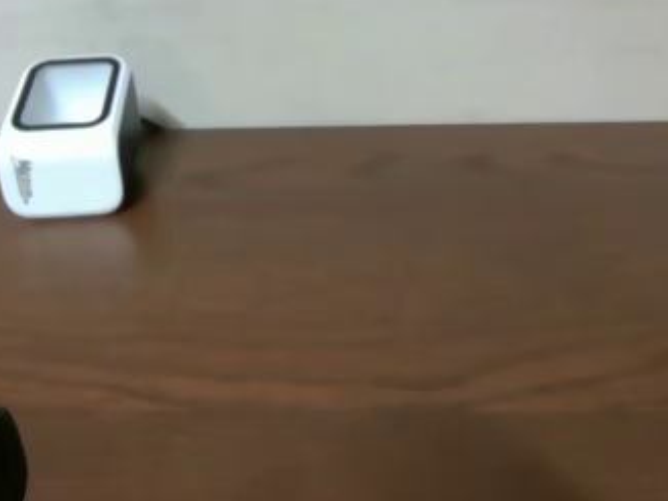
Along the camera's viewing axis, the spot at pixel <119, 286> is 417 mm out.
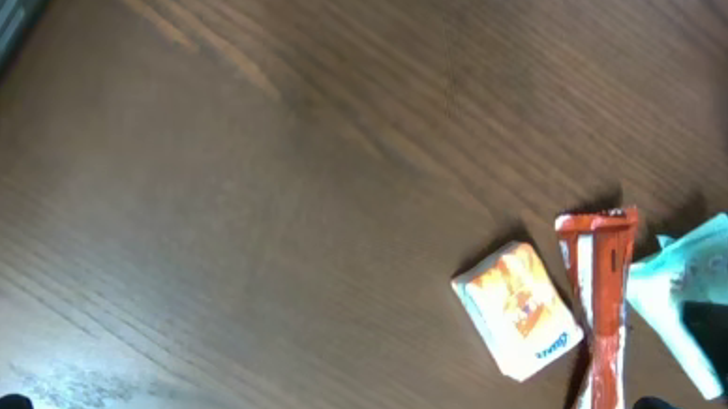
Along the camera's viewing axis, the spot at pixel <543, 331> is 386 mm out.
